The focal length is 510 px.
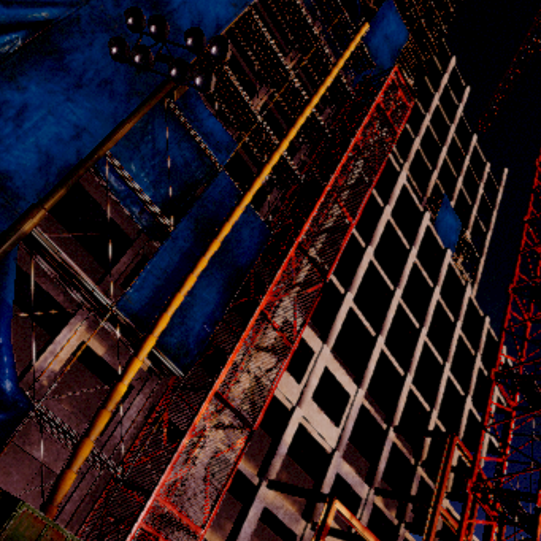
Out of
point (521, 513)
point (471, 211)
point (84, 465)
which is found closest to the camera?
point (84, 465)

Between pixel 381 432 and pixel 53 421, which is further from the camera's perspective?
pixel 381 432

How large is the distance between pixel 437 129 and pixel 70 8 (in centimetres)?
4677

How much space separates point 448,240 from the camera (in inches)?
1835

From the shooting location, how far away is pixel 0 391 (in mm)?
13921

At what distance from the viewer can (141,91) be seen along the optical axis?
19.0 meters

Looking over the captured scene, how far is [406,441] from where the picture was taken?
4096 cm

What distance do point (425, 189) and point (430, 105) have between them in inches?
372

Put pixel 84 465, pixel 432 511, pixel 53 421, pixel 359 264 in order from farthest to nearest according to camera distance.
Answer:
pixel 359 264
pixel 432 511
pixel 84 465
pixel 53 421

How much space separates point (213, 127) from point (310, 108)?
6.68 m

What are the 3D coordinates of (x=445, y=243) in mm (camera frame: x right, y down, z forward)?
(15119, -2441, 46063)

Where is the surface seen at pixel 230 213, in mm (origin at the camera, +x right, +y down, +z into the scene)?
(-1735, -2422, 21185)

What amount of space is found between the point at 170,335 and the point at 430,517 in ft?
58.3

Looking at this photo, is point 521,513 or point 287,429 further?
point 287,429

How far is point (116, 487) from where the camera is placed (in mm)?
17474

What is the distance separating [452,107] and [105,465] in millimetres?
54636

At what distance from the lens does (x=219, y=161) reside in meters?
21.6

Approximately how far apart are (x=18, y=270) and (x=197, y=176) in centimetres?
806

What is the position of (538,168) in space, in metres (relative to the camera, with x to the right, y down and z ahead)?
(15.42, -5.95, 30.86)

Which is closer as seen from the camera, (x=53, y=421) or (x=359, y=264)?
(x=53, y=421)

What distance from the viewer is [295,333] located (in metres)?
22.4

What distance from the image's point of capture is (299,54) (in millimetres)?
29830

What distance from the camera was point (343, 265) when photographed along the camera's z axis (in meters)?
35.0
